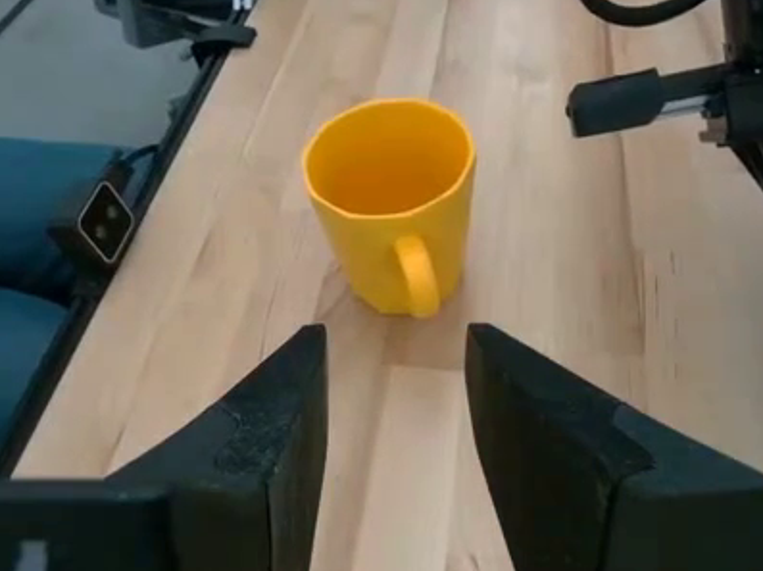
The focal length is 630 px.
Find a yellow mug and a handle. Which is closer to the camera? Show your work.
Yellow mug: at (391, 152), depth ≈ 36.1 cm
Handle: at (412, 248), depth ≈ 29.7 cm
Compare the depths: 29.7 < 36.1
Closer to the camera: handle
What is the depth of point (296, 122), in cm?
50.4
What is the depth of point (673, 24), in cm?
50.4
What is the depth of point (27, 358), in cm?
50.1
